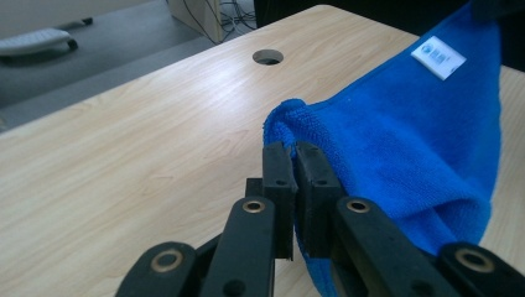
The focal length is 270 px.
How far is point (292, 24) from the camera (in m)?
0.51
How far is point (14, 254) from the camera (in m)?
0.22
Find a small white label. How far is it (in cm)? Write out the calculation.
Pixel: (435, 53)
Endpoints: (422, 44), (454, 70)
Size in pixels = √((454 - 422)² + (70 - 44)²) = 41 px
Physical size ≈ 2.9 cm
Depth = focal length × physical size / size in pixels = 270 × 2.9 / 41 = 19.1 cm
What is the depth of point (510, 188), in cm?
26.4
